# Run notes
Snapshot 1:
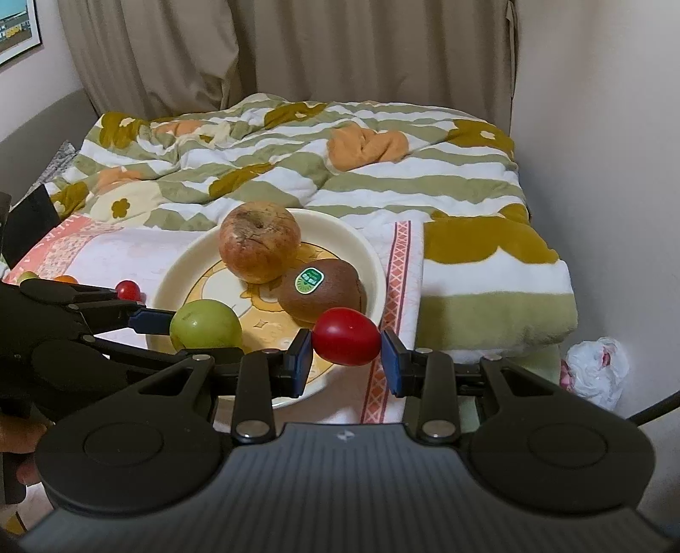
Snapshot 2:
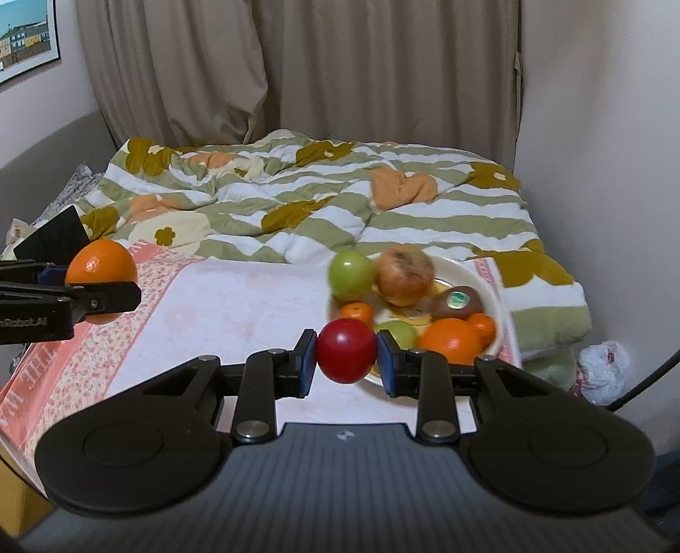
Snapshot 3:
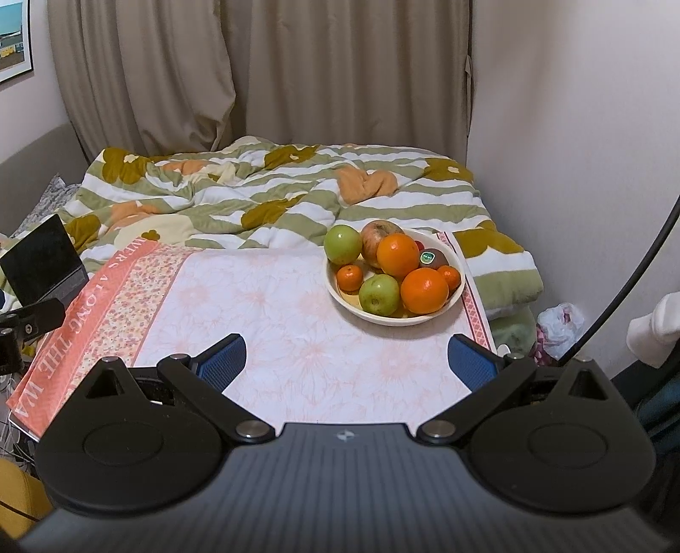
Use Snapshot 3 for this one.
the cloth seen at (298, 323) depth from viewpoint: 41.0 centimeters.
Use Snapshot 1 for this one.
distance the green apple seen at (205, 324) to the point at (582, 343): 63.3 centimeters.
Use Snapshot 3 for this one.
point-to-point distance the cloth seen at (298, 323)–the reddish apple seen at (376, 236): 16.1 centimeters.
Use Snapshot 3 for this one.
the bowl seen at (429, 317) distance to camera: 37.0 centimeters.
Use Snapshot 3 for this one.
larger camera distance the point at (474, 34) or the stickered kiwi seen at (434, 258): The point at (474, 34).
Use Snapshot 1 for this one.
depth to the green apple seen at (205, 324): 19.5 centimeters.
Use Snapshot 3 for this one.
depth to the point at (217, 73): 115.8 centimeters.
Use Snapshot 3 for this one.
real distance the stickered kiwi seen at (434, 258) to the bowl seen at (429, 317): 9.9 centimeters.
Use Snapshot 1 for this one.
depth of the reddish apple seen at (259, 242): 24.1 centimeters.
